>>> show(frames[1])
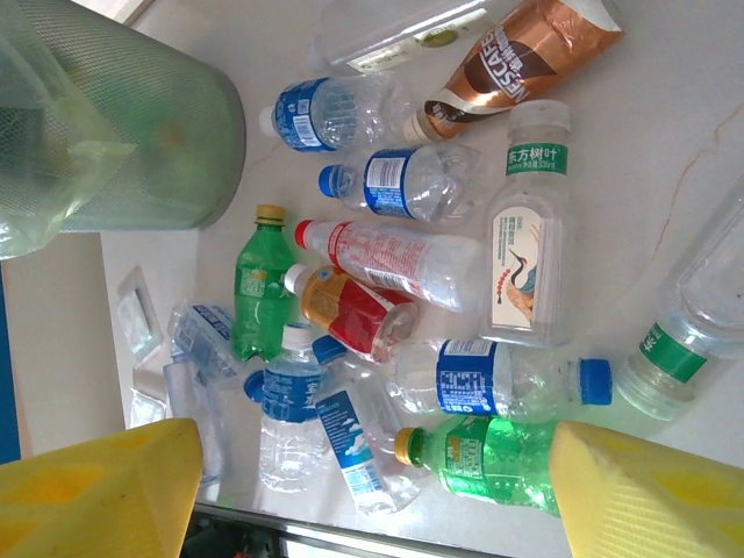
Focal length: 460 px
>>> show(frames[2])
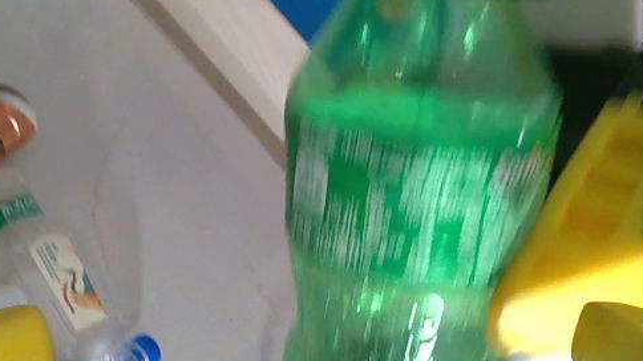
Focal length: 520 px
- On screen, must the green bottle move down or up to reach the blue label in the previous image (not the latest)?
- Up
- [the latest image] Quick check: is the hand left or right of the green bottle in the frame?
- Left
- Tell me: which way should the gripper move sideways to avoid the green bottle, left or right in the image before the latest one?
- Left
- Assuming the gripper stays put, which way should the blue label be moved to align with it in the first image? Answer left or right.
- Left
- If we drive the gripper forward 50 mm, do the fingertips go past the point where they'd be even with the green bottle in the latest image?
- Yes
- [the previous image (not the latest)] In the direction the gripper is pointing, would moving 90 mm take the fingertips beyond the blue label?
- No
